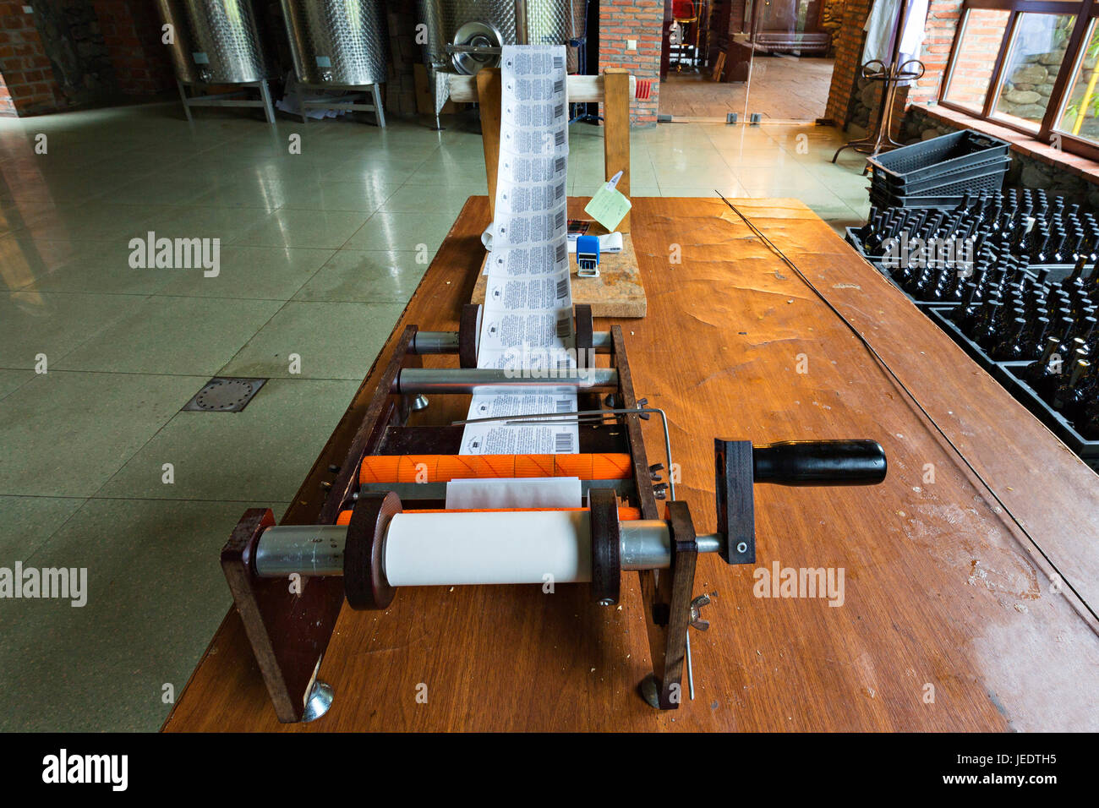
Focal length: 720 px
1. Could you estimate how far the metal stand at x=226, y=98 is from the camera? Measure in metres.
Approximately 4.73 meters.
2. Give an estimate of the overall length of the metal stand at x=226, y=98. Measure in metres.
Approximately 0.58 meters.
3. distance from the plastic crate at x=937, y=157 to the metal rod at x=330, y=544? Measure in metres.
Approximately 2.69 meters.
